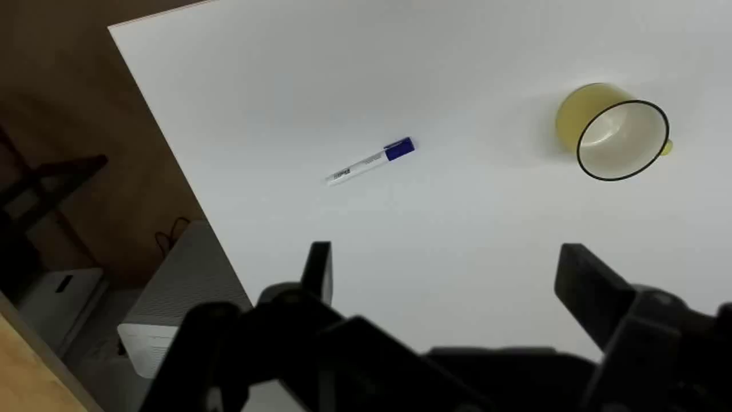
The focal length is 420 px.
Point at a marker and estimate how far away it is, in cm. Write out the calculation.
Pixel: (397, 149)
Opposite edges: (326, 182), (412, 142)
Size in the image = √((412 − 326)² + (182 − 142)²) = 95 px
True size ≈ 13.3 cm
Depth = focal length × true size / size in the image = 420 × 13.3 / 95 = 58.8 cm
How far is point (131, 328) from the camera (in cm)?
123.2
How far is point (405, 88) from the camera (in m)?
0.530
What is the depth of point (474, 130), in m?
0.558
